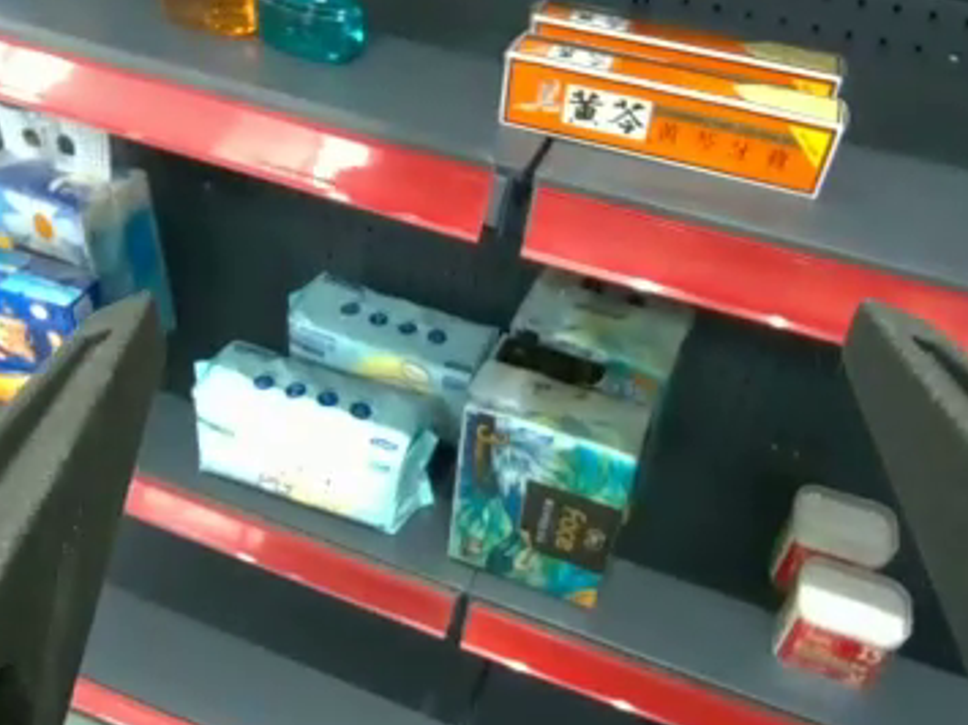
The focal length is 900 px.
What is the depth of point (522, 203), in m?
0.494
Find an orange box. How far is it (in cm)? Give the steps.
Position in the image: (751, 132)
Edges: (505, 72), (832, 150)
Span in pixels = sqrt((832 - 505)^2 + (150 - 72)^2) = 336 px
Physical span ≈ 18.3 cm
Distance = focal length * physical span / span in pixels = 900 * 18.3 / 336 = 49.0 cm
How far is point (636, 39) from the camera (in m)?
0.535
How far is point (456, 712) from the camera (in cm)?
102.0
